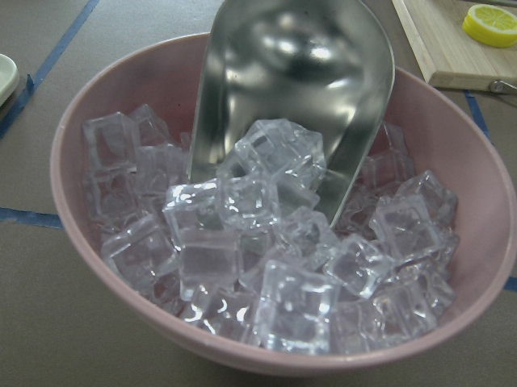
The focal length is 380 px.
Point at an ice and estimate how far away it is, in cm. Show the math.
Position in the image: (111, 137)
Edges: (107, 115), (117, 167)
Span in the image = sqrt((117 - 107)^2 + (167 - 115)^2) = 53 px
Actual span ≈ 2.6 cm
Depth = focal length * actual span / span in the image = 380 * 2.6 / 53 = 18.6 cm
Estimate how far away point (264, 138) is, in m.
0.19
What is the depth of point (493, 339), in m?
0.23
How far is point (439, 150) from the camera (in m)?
0.21
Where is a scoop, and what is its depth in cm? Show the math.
Position in the image: (308, 62)
Edges: (203, 69), (379, 122)
Span in the image = sqrt((379 - 203)^2 + (122 - 69)^2) = 184 px
Actual span ≈ 10.0 cm
Depth = focal length * actual span / span in the image = 380 * 10.0 / 184 = 20.7 cm
